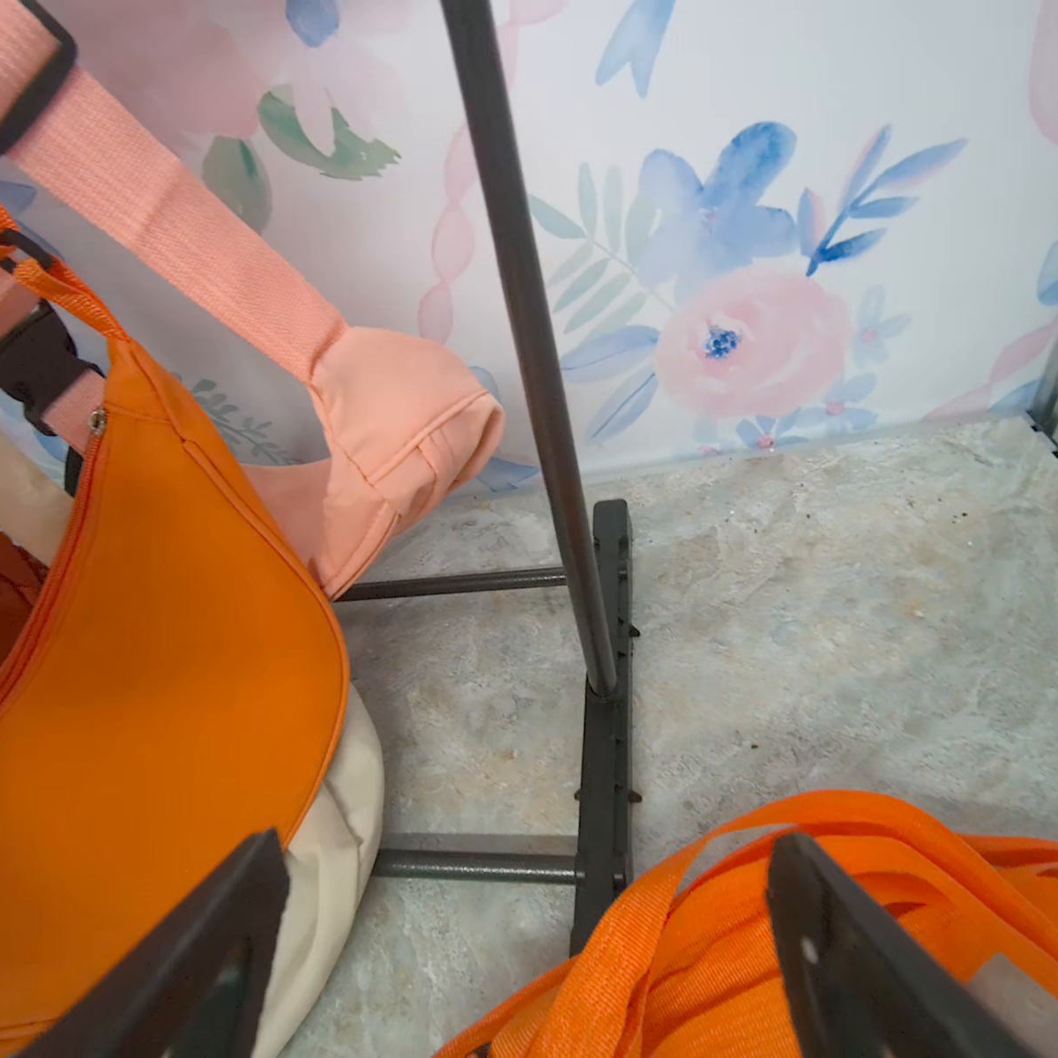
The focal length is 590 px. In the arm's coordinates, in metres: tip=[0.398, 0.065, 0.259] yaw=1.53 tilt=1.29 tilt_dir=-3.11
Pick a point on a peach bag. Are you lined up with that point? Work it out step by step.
Peach bag: pixel (396, 431)
Spot straight below the gripper: below the image
Offset right in the image ~ -0.077 m
Offset up in the image ~ 0.191 m
Image right, in the arm's axes = (cos(yaw), sin(yaw)) = (cos(1.53), sin(1.53)) = (0.041, 0.999)
Image up, in the arm's axes = (-sin(yaw), cos(yaw)) = (-0.999, 0.041)
Move = offset right * image right + offset up * image up = -0.077 * (0.041, 0.999) + 0.191 * (-0.999, 0.041) = (-0.194, -0.069) m
Target = tip + move = (0.398, 0.065) + (-0.194, -0.069) = (0.204, -0.004) m
Distance to move = sqrt((-0.194)**2 + (-0.069)**2) = 0.206 m
Lined up (within 0.02 m)? 0.206 >= 0.02, so no
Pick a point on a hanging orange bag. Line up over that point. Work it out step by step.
Hanging orange bag: pixel (140, 687)
Spot straight below the gripper: below the image
Offset right in the image ~ -0.223 m
Offset up in the image ~ 0.126 m
Image right, in the arm's axes = (cos(yaw), sin(yaw)) = (cos(1.53), sin(1.53)) = (0.041, 0.999)
Image up, in the arm's axes = (-sin(yaw), cos(yaw)) = (-0.999, 0.041)
Move = offset right * image right + offset up * image up = -0.223 * (0.041, 0.999) + 0.126 * (-0.999, 0.041) = (-0.135, -0.218) m
Target = tip + move = (0.398, 0.065) + (-0.135, -0.218) = (0.263, -0.153) m
Distance to move = sqrt((-0.135)**2 + (-0.218)**2) = 0.256 m
Lined up before moving (within 0.02 m)? 0.256 >= 0.02, so no
